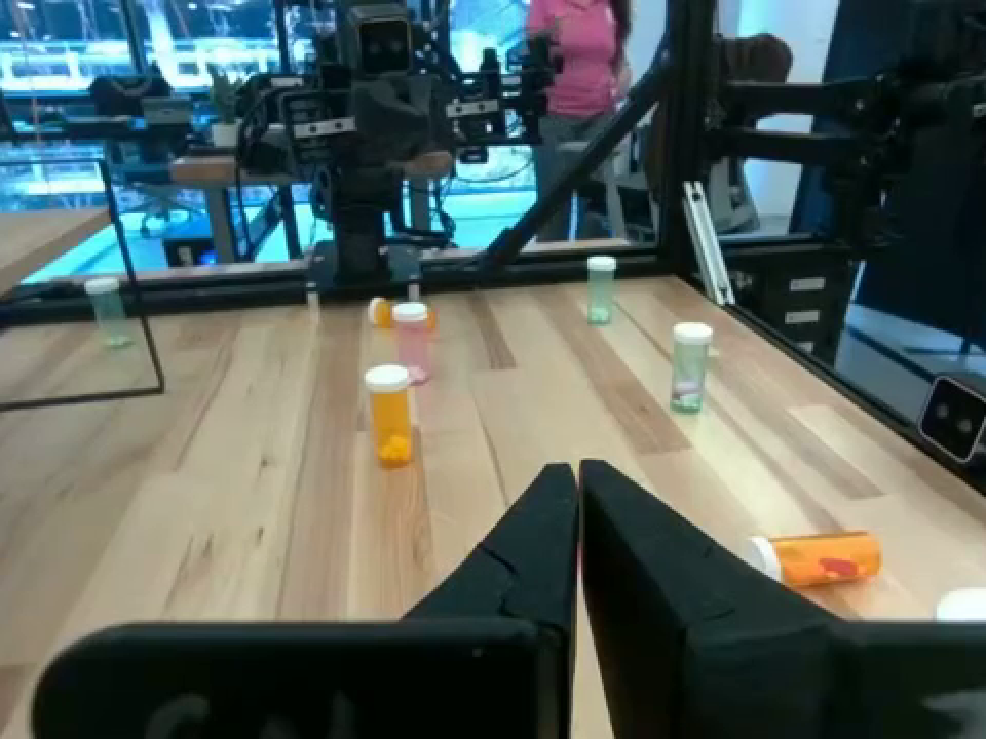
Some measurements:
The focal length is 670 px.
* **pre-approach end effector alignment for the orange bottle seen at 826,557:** 140 millimeters right, 135 millimeters down
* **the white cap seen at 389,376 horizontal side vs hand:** left
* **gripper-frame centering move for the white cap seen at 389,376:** 86 millimeters left, 83 millimeters down
